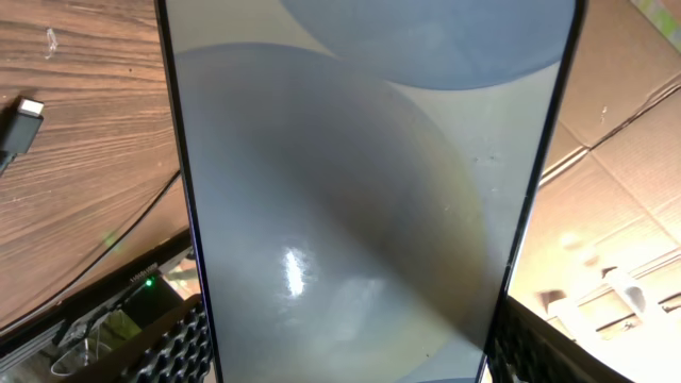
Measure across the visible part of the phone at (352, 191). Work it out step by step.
True size ≈ 7.3 cm
Endpoints: (189, 191), (533, 191)
Apparent size = 533 − 189 = 344 px
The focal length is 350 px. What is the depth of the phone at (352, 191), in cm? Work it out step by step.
Depth = focal length × true size / apparent size = 350 × 7.3 / 344 = 7.4 cm
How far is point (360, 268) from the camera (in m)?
0.083
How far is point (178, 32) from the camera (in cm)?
6.3
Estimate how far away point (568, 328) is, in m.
0.898
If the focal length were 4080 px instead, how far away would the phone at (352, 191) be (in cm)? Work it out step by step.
Depth = focal length × true size / apparent size = 4080 × 7.3 / 344 = 86.6 cm
